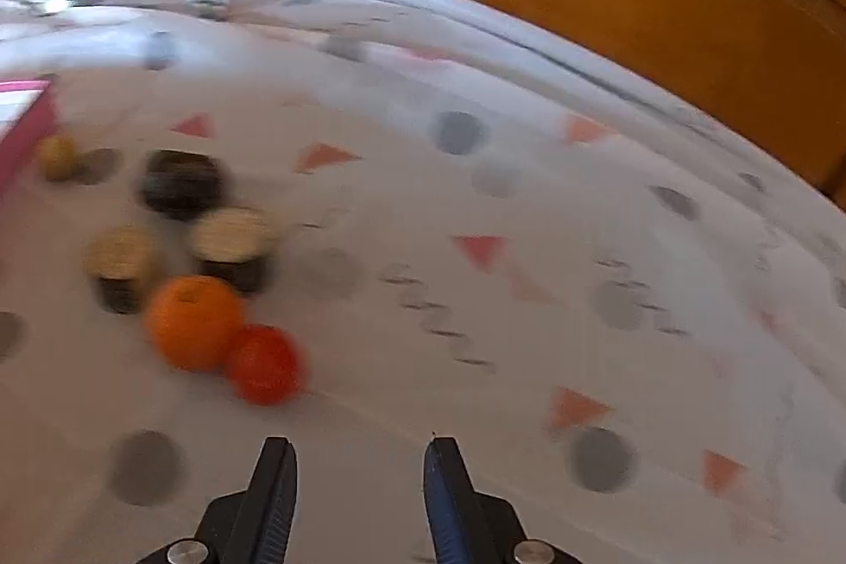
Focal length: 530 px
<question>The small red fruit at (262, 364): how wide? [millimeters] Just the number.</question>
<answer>29</answer>
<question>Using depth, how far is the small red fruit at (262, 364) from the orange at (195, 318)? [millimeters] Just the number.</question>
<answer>31</answer>
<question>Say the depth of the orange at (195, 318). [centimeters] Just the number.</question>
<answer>19.5</answer>
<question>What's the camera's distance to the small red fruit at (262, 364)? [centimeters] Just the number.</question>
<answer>19.6</answer>
